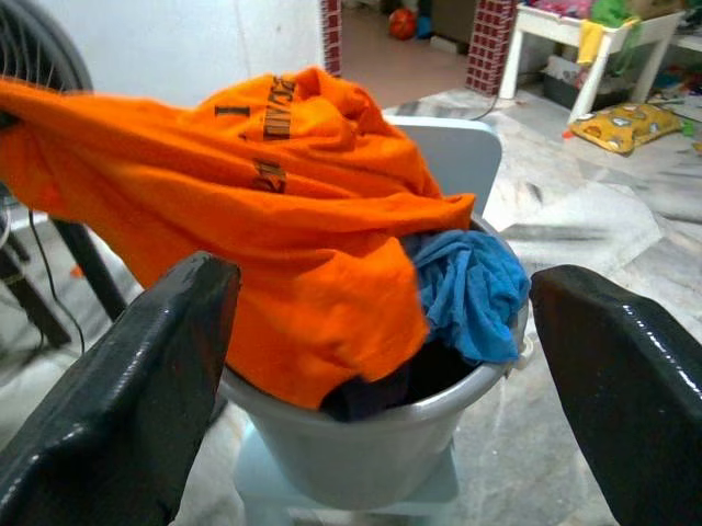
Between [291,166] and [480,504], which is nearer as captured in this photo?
[291,166]

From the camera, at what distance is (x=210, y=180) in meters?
0.282

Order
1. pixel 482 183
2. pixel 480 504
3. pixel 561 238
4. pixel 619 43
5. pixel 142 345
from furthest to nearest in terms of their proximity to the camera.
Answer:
pixel 619 43
pixel 561 238
pixel 480 504
pixel 482 183
pixel 142 345

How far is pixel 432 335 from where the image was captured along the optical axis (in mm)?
320

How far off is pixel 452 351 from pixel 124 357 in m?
0.285

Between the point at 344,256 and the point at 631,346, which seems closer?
the point at 631,346

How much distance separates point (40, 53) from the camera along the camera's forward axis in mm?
473

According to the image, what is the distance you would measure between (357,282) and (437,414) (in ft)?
0.331

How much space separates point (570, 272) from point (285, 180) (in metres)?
0.234

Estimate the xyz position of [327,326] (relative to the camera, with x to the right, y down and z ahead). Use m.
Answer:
(-0.014, 0.042, 0.287)

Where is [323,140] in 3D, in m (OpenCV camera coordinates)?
(-0.020, -0.088, 0.325)

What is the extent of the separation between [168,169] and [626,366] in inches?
10.33

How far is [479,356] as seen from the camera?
12.12 inches

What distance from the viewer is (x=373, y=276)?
0.287 metres

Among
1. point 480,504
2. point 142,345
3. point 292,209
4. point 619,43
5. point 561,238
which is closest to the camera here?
point 142,345

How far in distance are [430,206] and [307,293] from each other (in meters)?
0.142

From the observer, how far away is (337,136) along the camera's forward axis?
0.332 metres

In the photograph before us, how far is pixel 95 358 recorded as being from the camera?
61 millimetres

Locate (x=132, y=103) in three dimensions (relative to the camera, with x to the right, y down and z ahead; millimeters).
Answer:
(-137, -99, 280)

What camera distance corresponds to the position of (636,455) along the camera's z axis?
0.069m

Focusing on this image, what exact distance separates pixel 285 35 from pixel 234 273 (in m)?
1.497

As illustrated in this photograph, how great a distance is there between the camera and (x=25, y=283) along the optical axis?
1.003m

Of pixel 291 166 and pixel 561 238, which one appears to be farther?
pixel 561 238
